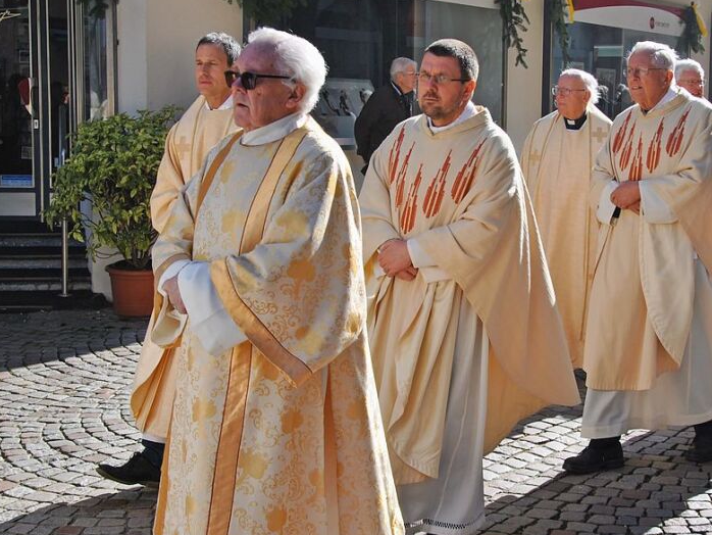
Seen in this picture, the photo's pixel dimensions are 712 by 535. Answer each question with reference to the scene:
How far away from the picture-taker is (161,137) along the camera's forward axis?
29.3ft

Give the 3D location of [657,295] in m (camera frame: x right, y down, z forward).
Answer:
(1.53, 0.14, 5.68)

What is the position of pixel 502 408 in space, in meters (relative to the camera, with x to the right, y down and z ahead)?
(0.62, 0.60, 4.77)

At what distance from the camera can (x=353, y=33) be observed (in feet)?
38.4

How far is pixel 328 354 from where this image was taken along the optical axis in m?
3.21

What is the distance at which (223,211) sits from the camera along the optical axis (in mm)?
3307

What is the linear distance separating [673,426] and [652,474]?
0.44 meters

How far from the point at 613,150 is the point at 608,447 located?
62.2 inches

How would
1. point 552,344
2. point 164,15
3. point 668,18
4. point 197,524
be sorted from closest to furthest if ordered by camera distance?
point 197,524 < point 552,344 < point 164,15 < point 668,18

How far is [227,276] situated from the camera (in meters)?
3.17

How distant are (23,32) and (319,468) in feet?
27.1

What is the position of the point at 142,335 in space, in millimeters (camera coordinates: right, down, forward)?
(-1617, 512, 8575)

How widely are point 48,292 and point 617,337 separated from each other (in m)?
5.55

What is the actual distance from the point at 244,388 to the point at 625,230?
3133mm

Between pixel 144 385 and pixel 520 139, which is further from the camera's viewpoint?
pixel 520 139

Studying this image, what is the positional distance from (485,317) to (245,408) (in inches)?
62.5

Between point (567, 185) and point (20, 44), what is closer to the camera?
point (567, 185)

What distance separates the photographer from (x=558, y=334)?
481 cm

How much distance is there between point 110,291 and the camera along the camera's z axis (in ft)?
31.8

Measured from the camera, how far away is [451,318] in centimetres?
458

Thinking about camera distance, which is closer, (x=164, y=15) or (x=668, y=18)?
(x=164, y=15)

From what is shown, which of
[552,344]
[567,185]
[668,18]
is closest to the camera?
[552,344]

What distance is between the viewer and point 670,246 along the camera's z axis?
5.71 meters
